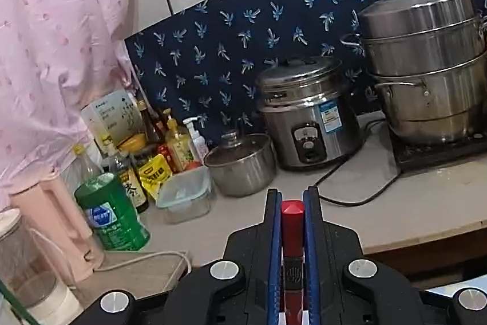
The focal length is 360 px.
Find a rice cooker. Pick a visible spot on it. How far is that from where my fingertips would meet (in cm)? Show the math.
Where the fingertips would meet: pixel (296, 211), depth ≈ 12.9 cm
Rice cooker: pixel (312, 122), depth ≈ 85.6 cm
Forward = object depth − fingertip depth = 85.6 − 12.9 = 72.7 cm
Right of the fingertips ≈ 4.3 cm
Down from the fingertips ≈ -1.4 cm
Total distance = √(forward² + right² + down²) = √(72.7² + 4.3² + (-1.4)²) = 72.8 cm
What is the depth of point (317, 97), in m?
0.85
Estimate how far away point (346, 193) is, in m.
0.76
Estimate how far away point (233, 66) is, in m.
1.16
